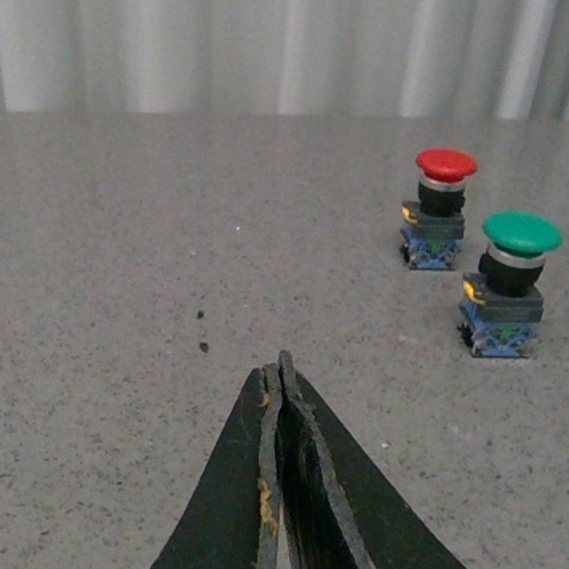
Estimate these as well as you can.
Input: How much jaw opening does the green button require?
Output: 0.036 m
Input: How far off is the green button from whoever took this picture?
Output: 0.319 m
